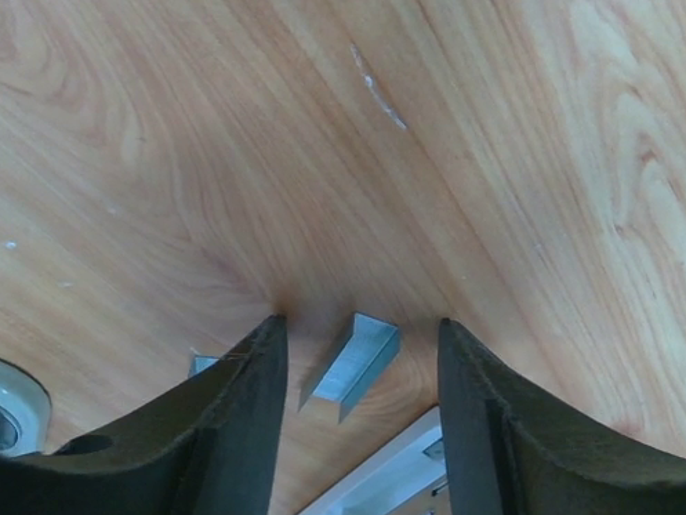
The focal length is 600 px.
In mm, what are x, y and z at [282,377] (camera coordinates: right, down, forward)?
(-13, 27, 134)

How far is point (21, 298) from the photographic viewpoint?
15.1 cm

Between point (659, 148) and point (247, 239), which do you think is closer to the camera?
point (659, 148)

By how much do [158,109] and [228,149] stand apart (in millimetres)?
15

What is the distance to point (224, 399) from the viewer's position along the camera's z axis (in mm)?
92

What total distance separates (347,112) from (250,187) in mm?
26

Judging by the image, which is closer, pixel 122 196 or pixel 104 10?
pixel 104 10

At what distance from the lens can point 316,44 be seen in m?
0.104

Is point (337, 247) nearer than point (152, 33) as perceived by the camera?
No

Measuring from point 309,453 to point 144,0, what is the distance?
0.140m

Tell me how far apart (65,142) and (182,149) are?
2.3 cm

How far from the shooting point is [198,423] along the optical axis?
0.271ft

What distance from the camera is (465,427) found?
101mm

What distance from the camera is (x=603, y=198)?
0.396 ft

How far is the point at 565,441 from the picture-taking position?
0.075m

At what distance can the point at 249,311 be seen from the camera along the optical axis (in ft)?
0.488

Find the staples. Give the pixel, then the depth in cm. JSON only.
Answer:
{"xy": [351, 365], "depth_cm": 15.8}

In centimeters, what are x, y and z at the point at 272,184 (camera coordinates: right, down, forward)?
(-1.4, -1.5, 12.3)
